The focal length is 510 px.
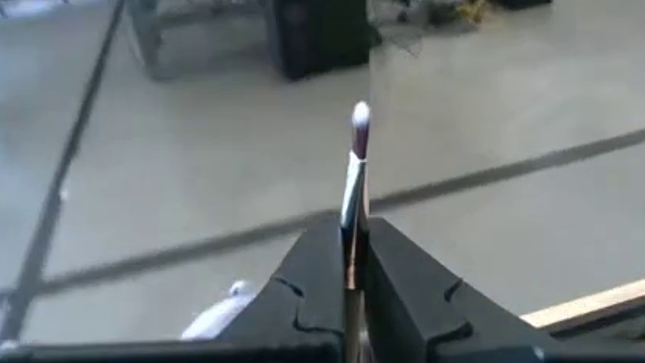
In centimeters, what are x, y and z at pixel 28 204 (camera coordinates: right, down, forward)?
(-112.6, 8.9, 190.4)

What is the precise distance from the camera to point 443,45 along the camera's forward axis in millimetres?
2604

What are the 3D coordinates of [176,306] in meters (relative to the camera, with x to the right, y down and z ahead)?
(-0.414, 0.352, 1.443)

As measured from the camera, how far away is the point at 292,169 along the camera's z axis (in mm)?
1900

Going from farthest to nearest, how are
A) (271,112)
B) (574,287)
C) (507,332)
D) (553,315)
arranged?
1. (271,112)
2. (574,287)
3. (553,315)
4. (507,332)

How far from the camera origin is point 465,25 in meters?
2.769

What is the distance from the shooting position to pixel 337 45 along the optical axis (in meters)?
2.420

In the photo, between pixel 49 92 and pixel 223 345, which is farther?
pixel 49 92

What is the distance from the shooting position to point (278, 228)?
5.405ft

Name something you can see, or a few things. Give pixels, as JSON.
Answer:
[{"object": "pale-handled brush", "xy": [357, 162]}]

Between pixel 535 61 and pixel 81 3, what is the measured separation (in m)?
3.485

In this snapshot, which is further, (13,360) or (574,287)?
(574,287)

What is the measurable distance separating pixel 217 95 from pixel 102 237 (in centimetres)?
97.8

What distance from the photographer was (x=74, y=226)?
177.2 centimetres

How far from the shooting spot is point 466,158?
1844 millimetres

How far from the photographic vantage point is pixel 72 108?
2.507m

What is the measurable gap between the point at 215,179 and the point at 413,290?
73.66 inches

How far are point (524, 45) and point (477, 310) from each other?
8.900 ft
